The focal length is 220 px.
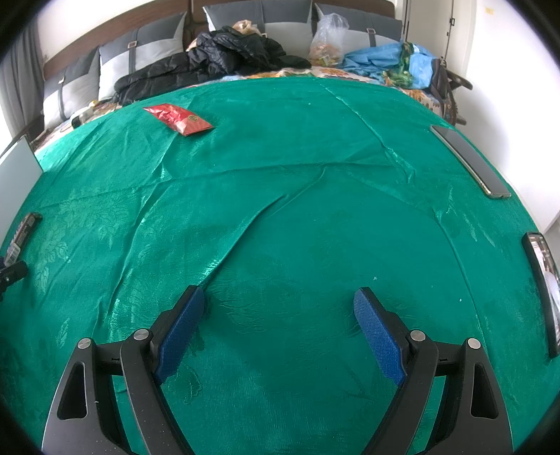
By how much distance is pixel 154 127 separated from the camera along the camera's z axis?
0.265 m

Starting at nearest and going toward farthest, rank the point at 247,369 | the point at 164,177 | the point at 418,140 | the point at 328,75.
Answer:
the point at 247,369, the point at 164,177, the point at 418,140, the point at 328,75

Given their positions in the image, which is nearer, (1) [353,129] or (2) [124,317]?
(2) [124,317]

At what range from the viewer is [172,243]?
138 millimetres

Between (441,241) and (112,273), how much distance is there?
0.813ft

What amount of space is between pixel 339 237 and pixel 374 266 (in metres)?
0.030

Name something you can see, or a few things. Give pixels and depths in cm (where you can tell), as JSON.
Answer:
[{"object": "red packet", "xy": [177, 118], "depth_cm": 22.7}, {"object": "bar", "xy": [24, 232]}]

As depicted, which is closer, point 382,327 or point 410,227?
point 382,327

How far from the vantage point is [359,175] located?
0.599ft

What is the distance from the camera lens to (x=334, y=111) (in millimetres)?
276

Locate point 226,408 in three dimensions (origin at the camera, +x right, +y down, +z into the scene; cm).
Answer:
(-2.6, 8.9, 7.8)

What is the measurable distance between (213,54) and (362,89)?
0.621m

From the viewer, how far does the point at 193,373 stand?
89 millimetres

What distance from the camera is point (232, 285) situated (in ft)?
0.398

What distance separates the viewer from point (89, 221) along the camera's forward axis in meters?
0.153

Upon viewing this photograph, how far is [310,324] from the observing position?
0.353 feet

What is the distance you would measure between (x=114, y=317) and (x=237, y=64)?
88.9cm

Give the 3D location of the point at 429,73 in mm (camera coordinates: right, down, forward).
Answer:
(751, -774, 704)
